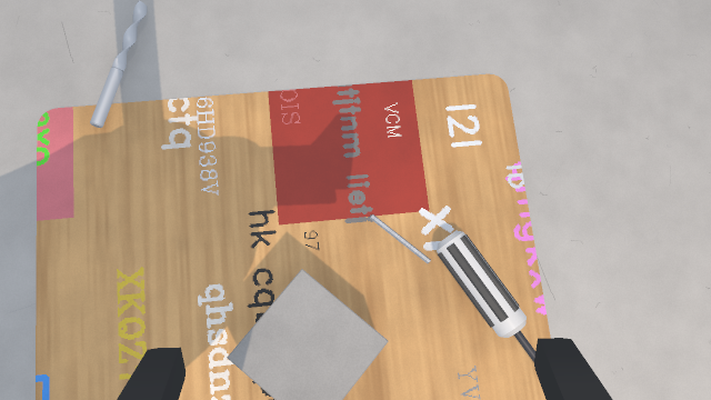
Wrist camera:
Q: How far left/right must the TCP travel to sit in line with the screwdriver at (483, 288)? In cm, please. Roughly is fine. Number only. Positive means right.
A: +7
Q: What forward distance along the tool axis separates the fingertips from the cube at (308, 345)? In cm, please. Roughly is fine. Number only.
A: 13
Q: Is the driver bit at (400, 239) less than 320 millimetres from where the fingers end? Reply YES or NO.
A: YES
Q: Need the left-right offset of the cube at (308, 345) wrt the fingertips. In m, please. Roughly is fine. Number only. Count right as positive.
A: -0.02
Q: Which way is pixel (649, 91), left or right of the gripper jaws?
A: right
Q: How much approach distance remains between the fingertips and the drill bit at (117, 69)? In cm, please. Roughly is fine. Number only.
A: 27
